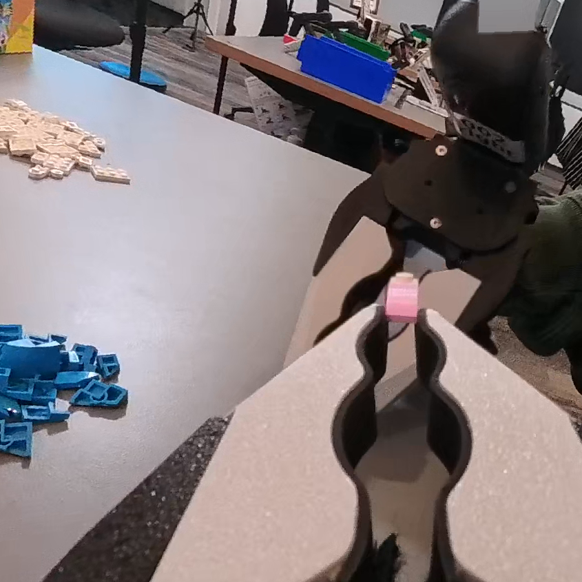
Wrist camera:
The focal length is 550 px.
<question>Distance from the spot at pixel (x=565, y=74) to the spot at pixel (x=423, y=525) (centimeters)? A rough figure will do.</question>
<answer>about 539 cm</answer>
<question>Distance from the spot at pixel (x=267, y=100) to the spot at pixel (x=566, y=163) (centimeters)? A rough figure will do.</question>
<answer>about 213 cm</answer>
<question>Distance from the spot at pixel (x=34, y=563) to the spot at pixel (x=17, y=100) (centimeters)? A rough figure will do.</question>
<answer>about 50 cm</answer>
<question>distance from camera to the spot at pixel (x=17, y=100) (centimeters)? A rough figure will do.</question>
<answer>about 58 cm</answer>
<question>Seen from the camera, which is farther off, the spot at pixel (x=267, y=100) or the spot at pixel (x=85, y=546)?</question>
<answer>the spot at pixel (x=267, y=100)</answer>
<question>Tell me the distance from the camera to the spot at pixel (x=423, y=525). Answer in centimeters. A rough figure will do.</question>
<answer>about 22 cm</answer>
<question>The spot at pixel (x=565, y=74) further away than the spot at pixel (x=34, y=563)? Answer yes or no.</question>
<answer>yes</answer>
